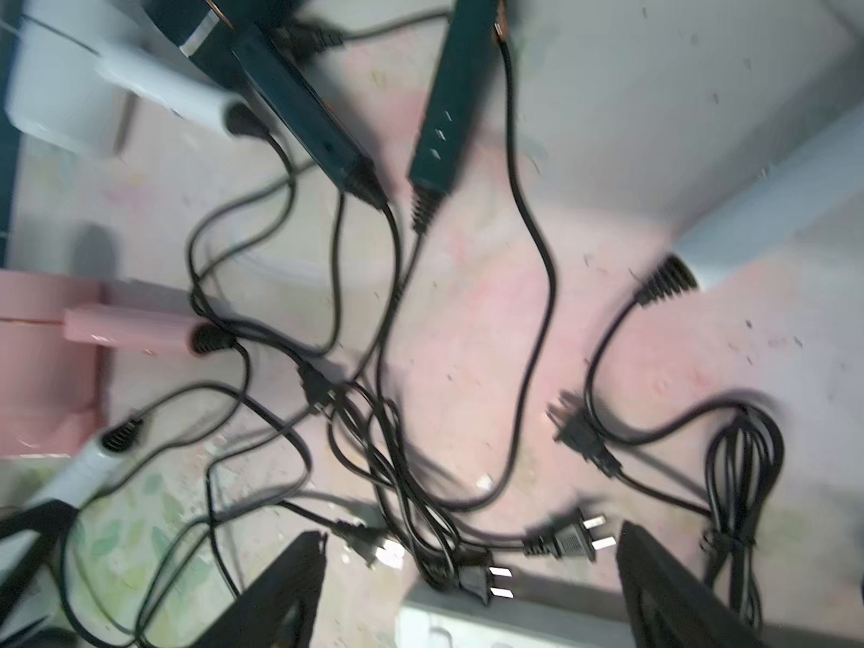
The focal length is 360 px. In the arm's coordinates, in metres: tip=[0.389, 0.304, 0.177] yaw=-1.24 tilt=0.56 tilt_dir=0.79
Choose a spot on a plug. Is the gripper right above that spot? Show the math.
Plug: pixel (569, 541)
Going straight down, the gripper lands at: (523, 421)
Gap right in the image ≈ 0.031 m
Gap up in the image ≈ -0.073 m
Image right, in the arm's axes = (cos(yaw), sin(yaw)) = (cos(-1.24), sin(-1.24)) = (0.325, -0.946)
Image up, in the arm's axes = (-sin(yaw), cos(yaw)) = (0.946, 0.325)
Move = gap right * image right + gap up * image up = 0.031 * (0.325, -0.946) + (-0.073) * (0.946, 0.325) = (-0.059, -0.053) m
Goal = tip + move = (0.389, 0.304) + (-0.059, -0.053) = (0.330, 0.251) m
Length of the move = sqrt((-0.059)^2 + (-0.053)^2) = 0.079 m
Lined up (within 0.02 m)? 0.079 >= 0.02, so no
